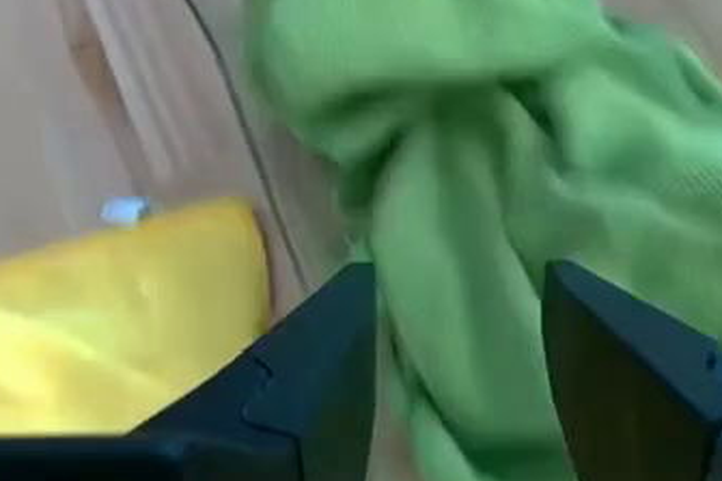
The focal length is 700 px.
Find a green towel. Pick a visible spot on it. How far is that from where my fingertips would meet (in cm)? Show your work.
Where the fingertips would meet: at (470, 291), depth ≈ 10.9 cm
Green towel: at (531, 136), depth ≈ 22.7 cm
Forward = object depth - fingertip depth = 22.7 - 10.9 = 11.8 cm
Right of the fingertips ≈ 3.1 cm
Down from the fingertips ≈ -3.0 cm
Straight-line distance = sqrt(forward^2 + right^2 + down^2) = sqrt(11.8^2 + 3.1^2 + (-3.0)^2) = 12.6 cm
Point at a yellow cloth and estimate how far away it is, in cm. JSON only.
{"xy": [48, 344], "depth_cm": 26.8}
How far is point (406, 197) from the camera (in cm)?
23.6
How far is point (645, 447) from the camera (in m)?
0.071
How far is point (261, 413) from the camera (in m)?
0.061
